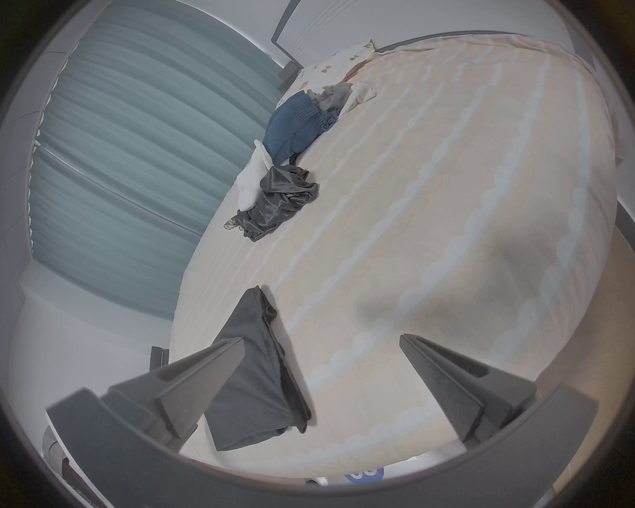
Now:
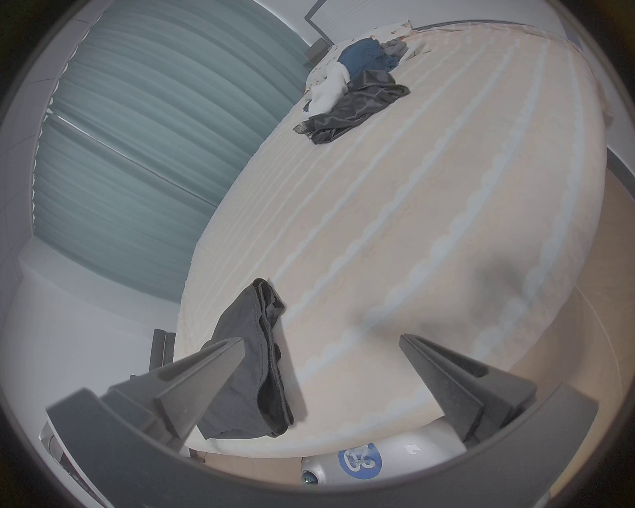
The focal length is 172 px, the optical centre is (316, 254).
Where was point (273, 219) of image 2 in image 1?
[216, 306]
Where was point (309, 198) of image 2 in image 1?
[231, 307]
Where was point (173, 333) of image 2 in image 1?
[168, 349]
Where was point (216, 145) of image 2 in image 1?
[196, 177]
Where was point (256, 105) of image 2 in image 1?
[232, 136]
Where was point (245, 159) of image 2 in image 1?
[225, 189]
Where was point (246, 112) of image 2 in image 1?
[223, 144]
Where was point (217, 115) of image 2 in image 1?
[194, 148]
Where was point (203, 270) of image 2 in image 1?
[184, 313]
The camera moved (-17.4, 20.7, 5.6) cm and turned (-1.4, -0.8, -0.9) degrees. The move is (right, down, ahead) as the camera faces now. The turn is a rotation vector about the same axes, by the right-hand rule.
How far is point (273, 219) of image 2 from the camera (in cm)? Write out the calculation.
Match in image 1: (216, 306)
Lens distortion: too large to triangulate
Depth by eye ≈ 37.2 cm
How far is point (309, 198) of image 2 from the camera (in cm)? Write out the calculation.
Match in image 1: (231, 307)
Lens distortion: too large to triangulate
Depth by eye ≈ 30.3 cm
